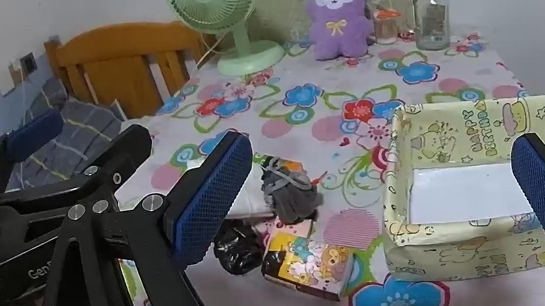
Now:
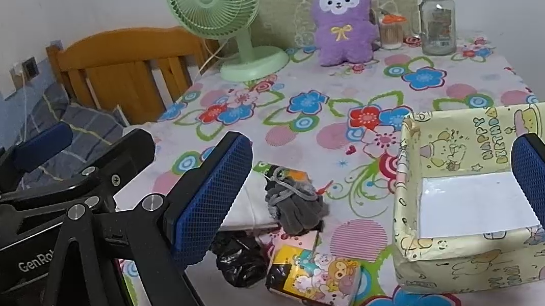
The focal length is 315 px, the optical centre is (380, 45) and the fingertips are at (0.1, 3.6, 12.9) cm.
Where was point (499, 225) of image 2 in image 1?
[485, 214]
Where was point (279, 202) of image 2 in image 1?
[274, 191]
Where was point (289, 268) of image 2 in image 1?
[284, 255]
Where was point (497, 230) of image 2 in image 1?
[481, 217]
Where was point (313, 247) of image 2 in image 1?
[307, 235]
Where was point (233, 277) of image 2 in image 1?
[229, 265]
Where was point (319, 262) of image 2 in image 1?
[312, 249]
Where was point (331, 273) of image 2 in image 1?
[324, 260]
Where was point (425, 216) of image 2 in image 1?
[415, 205]
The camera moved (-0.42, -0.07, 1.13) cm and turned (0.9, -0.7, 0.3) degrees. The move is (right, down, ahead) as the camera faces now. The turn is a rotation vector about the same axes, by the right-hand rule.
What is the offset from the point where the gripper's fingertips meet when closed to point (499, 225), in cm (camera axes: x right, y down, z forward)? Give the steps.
In image 1: (485, 214)
Lens distortion: too large to triangulate
Depth by eye ≈ 26.1 cm
Right of the camera ≈ 11.8 cm
Down from the camera ≈ 17.9 cm
From the fingertips = (right, down, depth) - fingertips = (11.8, 17.9, 26.1) - (0.1, 3.6, 12.9) = (11.7, 14.3, 13.2) cm
Between the fingers? no
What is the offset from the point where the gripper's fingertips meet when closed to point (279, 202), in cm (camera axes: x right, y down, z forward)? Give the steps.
In image 1: (274, 191)
Lens distortion: too large to triangulate
Depth by eye ≈ 26.9 cm
Right of the camera ≈ -10.0 cm
Down from the camera ≈ 15.3 cm
From the fingertips = (right, down, depth) - fingertips = (-10.0, 15.3, 26.9) - (0.1, 3.6, 12.9) = (-10.1, 11.7, 14.0) cm
Between the fingers? no
